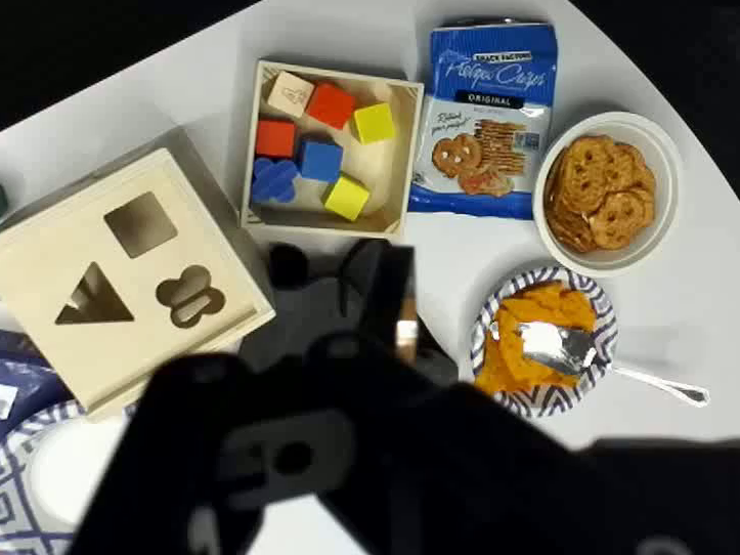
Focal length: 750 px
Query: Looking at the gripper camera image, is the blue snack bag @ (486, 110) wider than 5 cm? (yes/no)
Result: Yes.
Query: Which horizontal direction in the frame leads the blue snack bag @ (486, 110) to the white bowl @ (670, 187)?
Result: Right.
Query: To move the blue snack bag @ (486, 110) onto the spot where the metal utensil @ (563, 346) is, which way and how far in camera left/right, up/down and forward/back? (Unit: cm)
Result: Right: 7.7 cm, down: 22.7 cm, forward: 6.7 cm.
